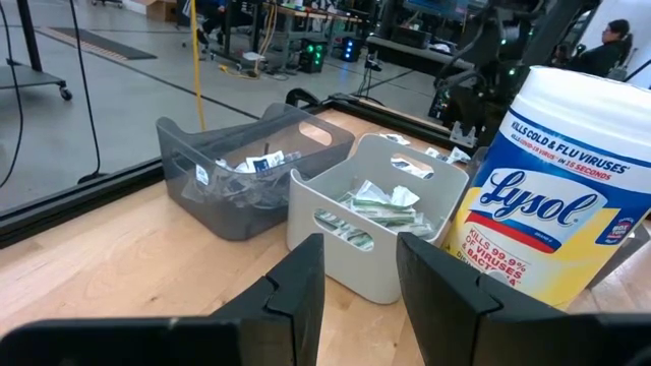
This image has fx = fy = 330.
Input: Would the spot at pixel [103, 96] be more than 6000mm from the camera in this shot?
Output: no
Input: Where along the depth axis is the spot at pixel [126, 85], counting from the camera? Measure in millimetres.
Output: around 2624mm
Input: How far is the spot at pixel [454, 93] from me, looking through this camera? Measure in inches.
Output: around 21in
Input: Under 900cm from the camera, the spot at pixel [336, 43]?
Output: yes
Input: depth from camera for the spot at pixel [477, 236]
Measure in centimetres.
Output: around 24cm
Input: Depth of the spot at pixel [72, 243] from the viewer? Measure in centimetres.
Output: around 27cm
